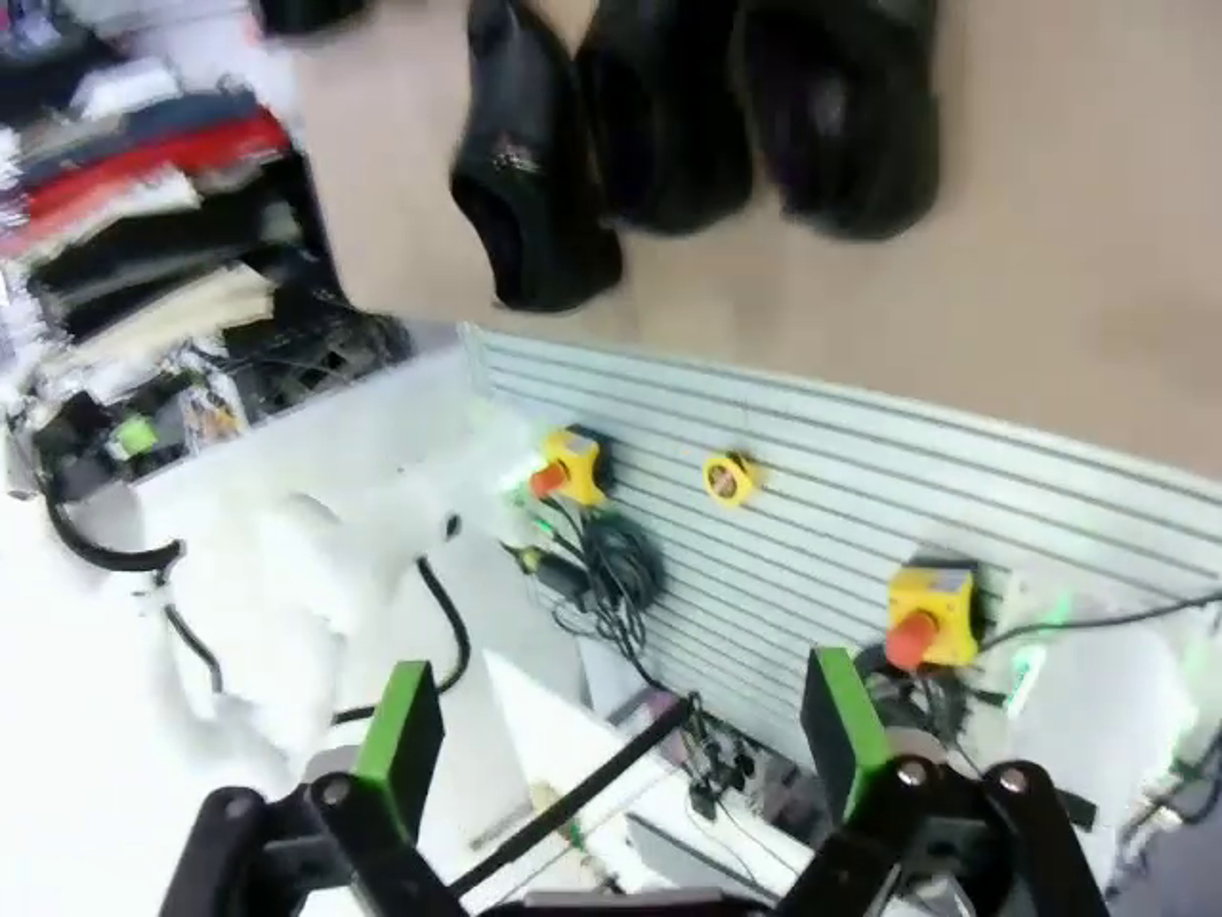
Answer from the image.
Operator: I'm curious how wide the tape measure @ 732,478 is. Report lengths in cm. Format: JSON
Robot: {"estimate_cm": 5.6}
Operator: If I'm looking through this camera, how far away is the shoe @ 524,186 in cm? Format: JSON
Robot: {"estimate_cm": 45.6}
Operator: dist the shoe @ 524,186 to the tape measure @ 732,478 in cm? Format: JSON
Robot: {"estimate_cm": 38.6}
